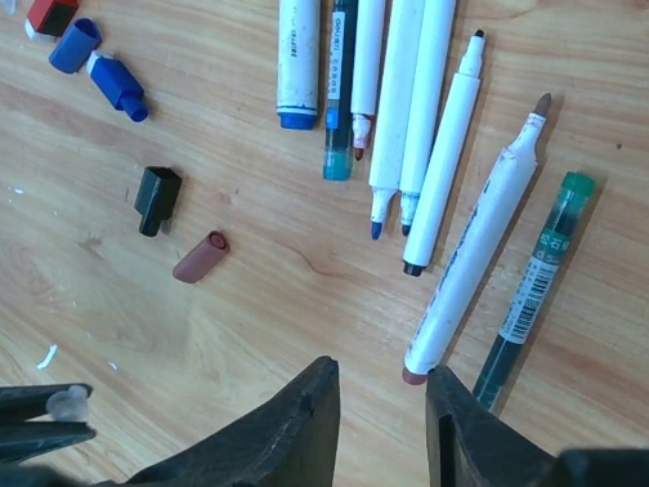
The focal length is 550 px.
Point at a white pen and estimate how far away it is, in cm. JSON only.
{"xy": [466, 77], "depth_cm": 17.9}
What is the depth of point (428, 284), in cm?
21.0
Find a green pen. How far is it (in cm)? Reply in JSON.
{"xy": [569, 206], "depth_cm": 17.0}
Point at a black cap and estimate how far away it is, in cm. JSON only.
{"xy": [160, 187], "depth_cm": 25.7}
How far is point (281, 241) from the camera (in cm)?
24.2
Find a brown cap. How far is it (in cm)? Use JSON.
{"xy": [209, 251], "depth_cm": 25.2}
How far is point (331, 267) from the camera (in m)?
0.23
